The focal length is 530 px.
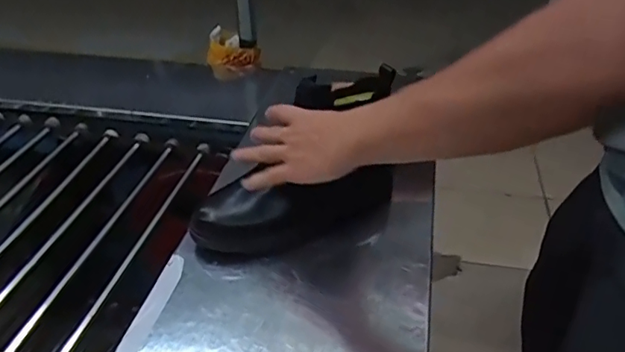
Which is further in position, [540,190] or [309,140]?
[540,190]

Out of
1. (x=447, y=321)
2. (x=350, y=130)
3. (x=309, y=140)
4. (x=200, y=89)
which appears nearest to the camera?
(x=350, y=130)

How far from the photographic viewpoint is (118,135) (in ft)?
3.009

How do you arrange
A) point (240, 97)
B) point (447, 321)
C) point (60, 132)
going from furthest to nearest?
point (447, 321), point (240, 97), point (60, 132)

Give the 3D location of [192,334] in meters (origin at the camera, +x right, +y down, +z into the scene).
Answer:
(-0.122, 0.160, 0.531)

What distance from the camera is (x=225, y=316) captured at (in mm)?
552

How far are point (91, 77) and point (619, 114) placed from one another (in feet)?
3.087

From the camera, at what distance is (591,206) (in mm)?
856

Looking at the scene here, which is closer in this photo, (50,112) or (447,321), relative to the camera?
(50,112)

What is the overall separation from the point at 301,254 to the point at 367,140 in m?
0.199

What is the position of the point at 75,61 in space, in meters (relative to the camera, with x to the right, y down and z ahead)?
(-0.490, -0.237, 1.087)

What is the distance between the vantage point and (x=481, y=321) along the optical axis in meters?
1.658

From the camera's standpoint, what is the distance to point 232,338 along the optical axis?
52.7cm

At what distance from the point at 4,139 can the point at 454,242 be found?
1.202 metres

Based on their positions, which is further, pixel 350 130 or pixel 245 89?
pixel 245 89

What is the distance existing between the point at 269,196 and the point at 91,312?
0.256 metres

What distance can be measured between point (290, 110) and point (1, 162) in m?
0.640

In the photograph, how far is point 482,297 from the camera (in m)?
1.655

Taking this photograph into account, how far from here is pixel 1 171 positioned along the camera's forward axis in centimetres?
93.3

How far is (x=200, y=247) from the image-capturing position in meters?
0.621

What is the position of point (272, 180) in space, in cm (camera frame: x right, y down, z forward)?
(-4.3, 0.5, 56.4)

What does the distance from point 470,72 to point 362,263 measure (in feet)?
0.829

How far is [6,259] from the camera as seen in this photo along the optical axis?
90.0 centimetres
